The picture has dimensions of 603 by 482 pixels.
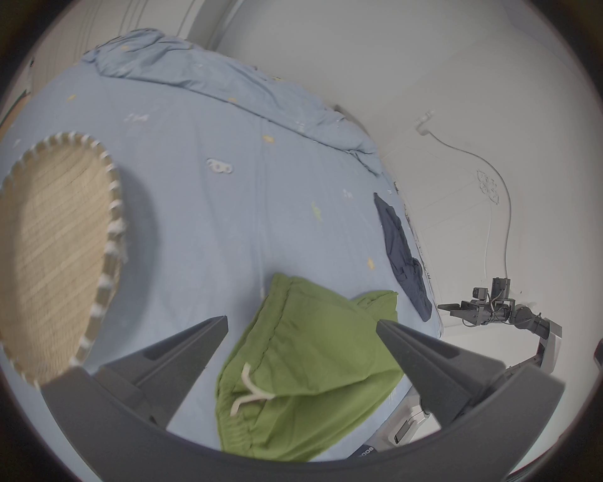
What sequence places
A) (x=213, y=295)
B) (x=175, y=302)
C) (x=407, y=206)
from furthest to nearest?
1. (x=407, y=206)
2. (x=213, y=295)
3. (x=175, y=302)

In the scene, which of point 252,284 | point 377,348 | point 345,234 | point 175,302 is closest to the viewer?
point 175,302

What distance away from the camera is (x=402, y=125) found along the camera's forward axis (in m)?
1.048

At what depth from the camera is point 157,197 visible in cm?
18.3

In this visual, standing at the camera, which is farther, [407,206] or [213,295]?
[407,206]

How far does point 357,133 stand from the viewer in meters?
0.709

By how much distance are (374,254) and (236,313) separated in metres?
0.433

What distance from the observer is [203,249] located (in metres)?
0.205

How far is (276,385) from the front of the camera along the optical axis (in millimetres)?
154

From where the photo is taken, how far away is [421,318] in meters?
0.562

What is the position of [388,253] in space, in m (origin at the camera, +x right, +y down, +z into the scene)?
(0.318, 0.044, 0.557)

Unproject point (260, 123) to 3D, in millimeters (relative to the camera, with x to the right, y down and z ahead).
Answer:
(-120, -338, 399)

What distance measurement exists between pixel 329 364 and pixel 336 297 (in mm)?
113

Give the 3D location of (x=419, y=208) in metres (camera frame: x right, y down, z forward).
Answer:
(0.762, -0.213, 0.913)

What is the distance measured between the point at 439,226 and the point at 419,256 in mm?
231

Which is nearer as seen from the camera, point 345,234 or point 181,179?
point 181,179

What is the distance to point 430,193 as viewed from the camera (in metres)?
0.852

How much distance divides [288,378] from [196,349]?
0.165 meters

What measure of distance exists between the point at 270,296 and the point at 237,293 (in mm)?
48

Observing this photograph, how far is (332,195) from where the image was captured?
1.510 feet

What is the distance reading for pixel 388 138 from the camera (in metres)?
1.168

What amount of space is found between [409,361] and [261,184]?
0.337 metres

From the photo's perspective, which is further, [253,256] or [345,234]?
[345,234]
